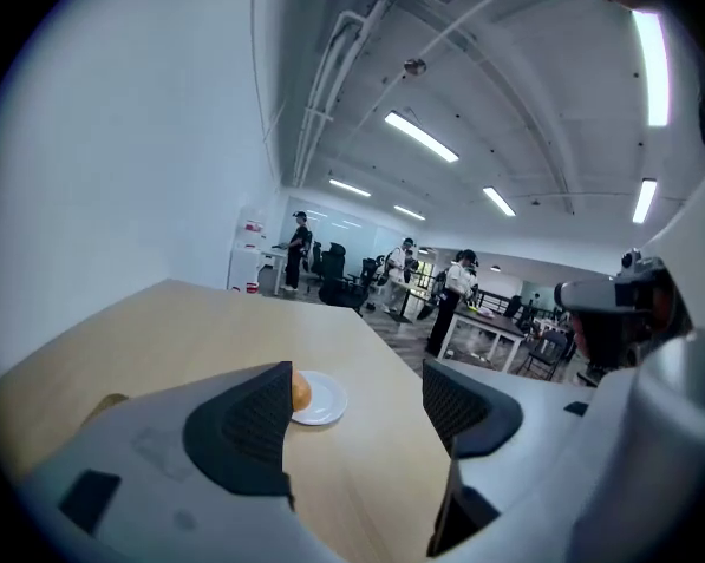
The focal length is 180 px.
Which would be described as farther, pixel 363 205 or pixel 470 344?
pixel 363 205

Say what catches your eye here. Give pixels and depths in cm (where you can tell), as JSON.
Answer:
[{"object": "food", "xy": [298, 388]}, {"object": "plate", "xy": [324, 404], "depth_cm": 30.9}]

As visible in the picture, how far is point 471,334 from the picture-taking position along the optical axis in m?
3.397

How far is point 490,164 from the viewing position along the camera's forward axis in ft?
8.359

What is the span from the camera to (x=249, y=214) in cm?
164.0

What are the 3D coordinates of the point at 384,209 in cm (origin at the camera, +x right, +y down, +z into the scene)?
(102.2, -232.1, 543.6)

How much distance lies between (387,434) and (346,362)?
244 mm

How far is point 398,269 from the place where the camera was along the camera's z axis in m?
3.439

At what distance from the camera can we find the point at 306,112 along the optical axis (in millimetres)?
1662

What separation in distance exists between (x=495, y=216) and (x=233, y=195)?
5.656 meters

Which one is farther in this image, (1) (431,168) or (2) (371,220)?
(2) (371,220)

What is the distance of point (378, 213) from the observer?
17.821 ft

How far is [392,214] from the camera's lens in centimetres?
553.8

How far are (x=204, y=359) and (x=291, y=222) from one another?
5.162 meters

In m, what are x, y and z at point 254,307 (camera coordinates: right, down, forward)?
(-0.414, 0.112, 0.701)

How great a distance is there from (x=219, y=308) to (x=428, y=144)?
2724mm

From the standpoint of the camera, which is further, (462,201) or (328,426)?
(462,201)

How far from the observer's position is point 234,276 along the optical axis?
1.694 meters
